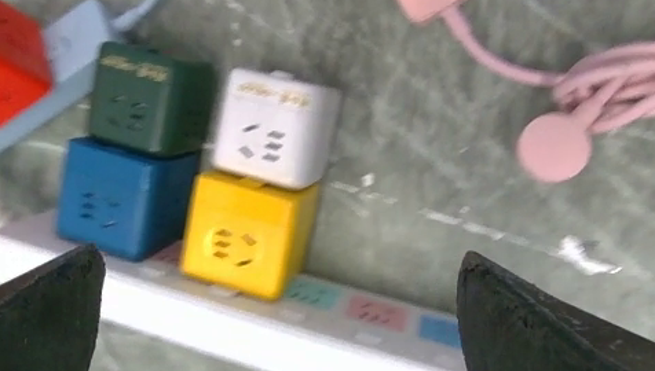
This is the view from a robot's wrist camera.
The range from the camera to the spot at pixel column 635, row 10 is three hundred thirty-nine millimetres.
A straight line from the spot at pixel column 134, row 182 to the spot at pixel column 264, row 210 would be seventy-seven millimetres long.
As the crow flies, the spot at pixel column 7, row 342 to the spot at pixel column 132, row 223 is two hundred forty-two millimetres.
Taking depth into account, the spot at pixel column 529, row 175 and the spot at pixel column 80, row 308 are two hundred eighty-seven millimetres apart.
